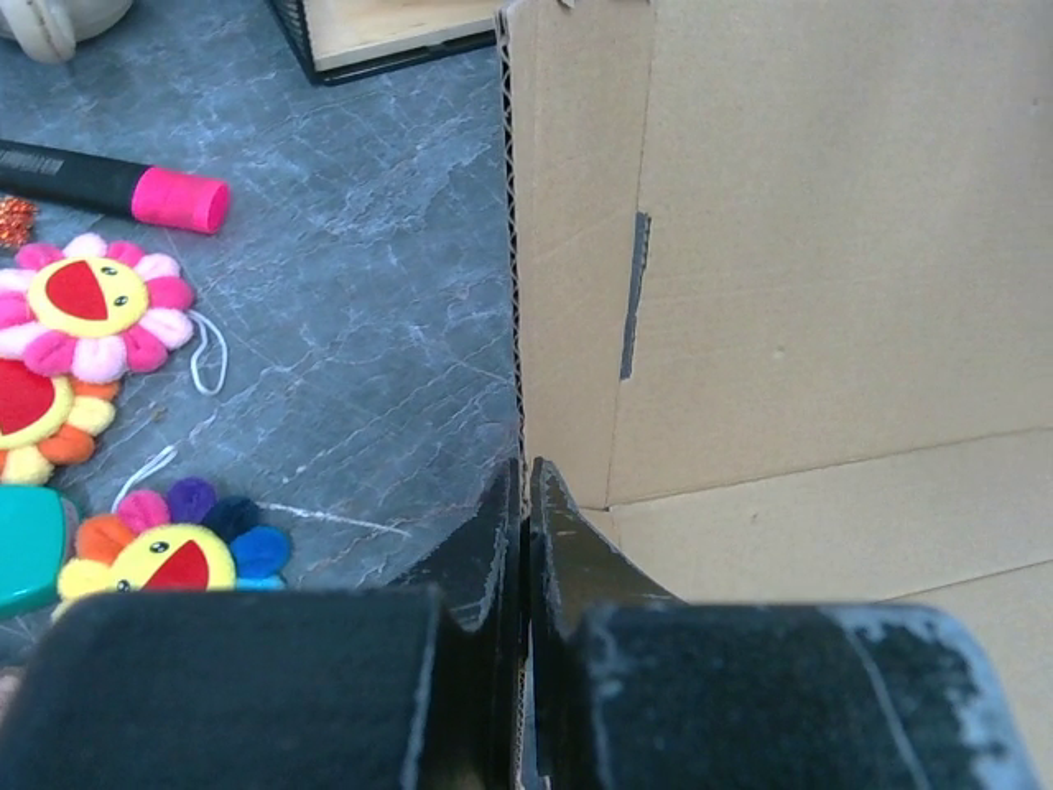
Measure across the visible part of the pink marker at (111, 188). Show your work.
True size ≈ 2.4 cm
Opposite edges: (106, 213), (117, 159)
Size in the image = √((117 - 106)² + (213 - 159)²) = 55 px
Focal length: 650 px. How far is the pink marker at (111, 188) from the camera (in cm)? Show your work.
Depth = focal length · true size / size in the image = 650 · 2.4 / 55 = 28.4 cm
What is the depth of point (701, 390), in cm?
23.9
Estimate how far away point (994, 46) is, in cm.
19.2
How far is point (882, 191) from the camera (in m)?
0.210
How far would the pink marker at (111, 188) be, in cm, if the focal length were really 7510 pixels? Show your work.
Depth = focal length · true size / size in the image = 7510 · 2.4 / 55 = 327.7 cm
